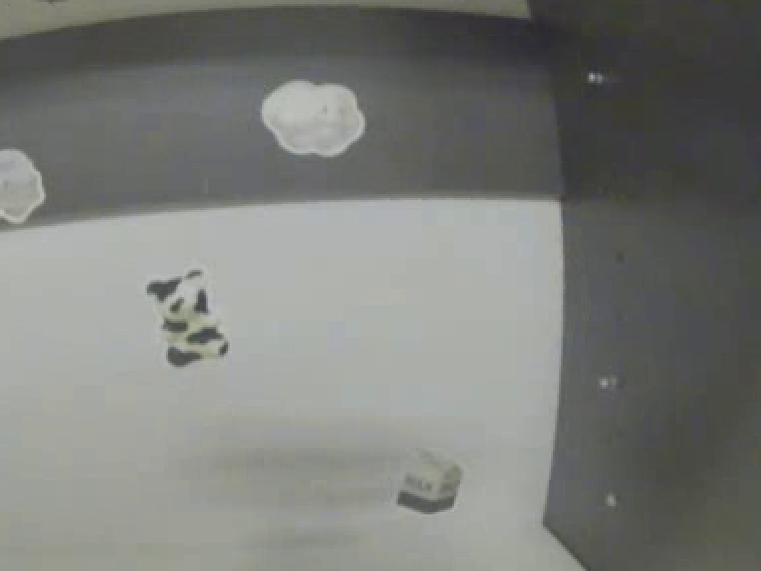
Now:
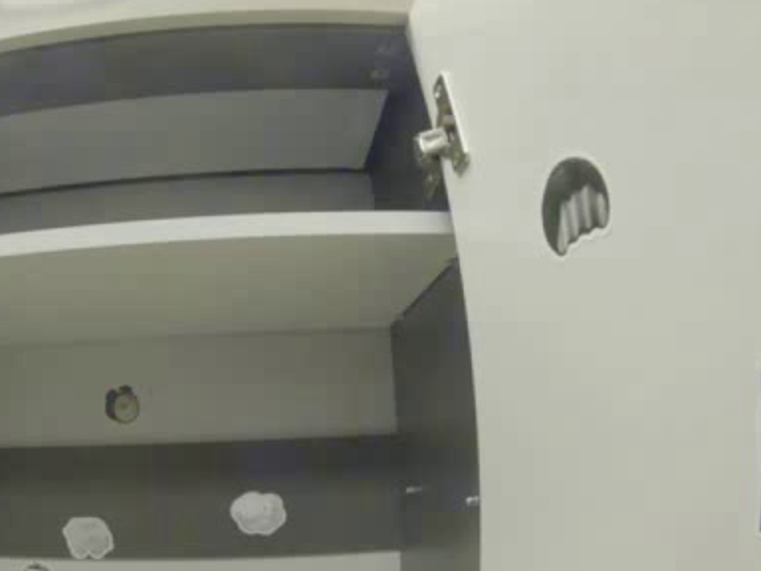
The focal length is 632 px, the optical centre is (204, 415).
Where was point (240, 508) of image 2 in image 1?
[279, 110]
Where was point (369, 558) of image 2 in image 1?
[509, 211]
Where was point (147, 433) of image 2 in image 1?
[98, 8]
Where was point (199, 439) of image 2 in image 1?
[190, 8]
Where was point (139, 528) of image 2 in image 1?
[90, 160]
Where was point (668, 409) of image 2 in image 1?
out of view
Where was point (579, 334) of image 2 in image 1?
out of view
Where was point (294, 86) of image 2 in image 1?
out of view
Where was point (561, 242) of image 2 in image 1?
out of view
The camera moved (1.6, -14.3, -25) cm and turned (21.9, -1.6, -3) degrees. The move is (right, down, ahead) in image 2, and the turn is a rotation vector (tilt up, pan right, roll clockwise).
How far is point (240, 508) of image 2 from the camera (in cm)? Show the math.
In image 1: (279, 110)
Lens distortion: too large to triangulate
Depth by eye ≈ 56.6 cm
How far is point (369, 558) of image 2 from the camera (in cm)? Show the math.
In image 1: (509, 211)
Lens distortion: too large to triangulate
Depth by eye ≈ 54.9 cm
